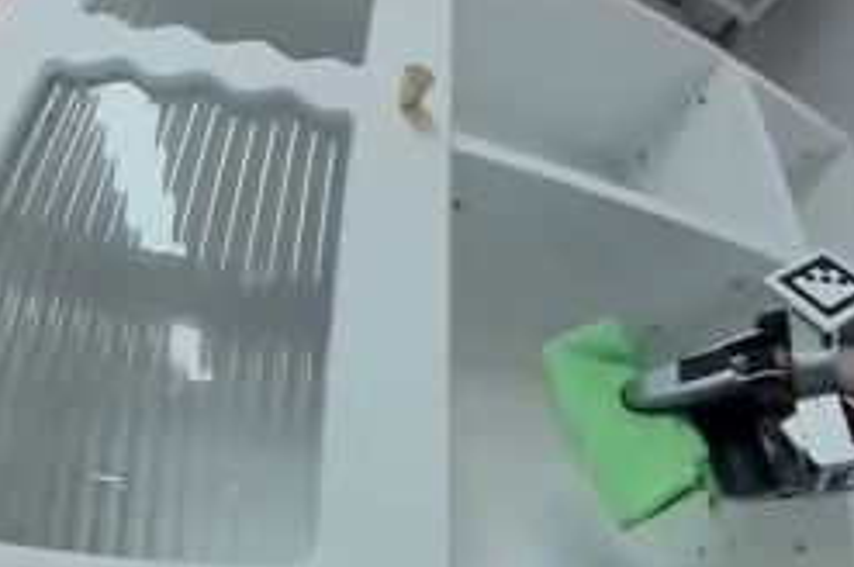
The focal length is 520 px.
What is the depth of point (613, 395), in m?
0.373
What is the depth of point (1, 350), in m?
0.177
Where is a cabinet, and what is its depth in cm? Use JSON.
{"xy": [520, 267], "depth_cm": 47.7}
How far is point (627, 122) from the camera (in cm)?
69.7
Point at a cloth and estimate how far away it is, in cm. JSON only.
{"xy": [624, 423], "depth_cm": 36.2}
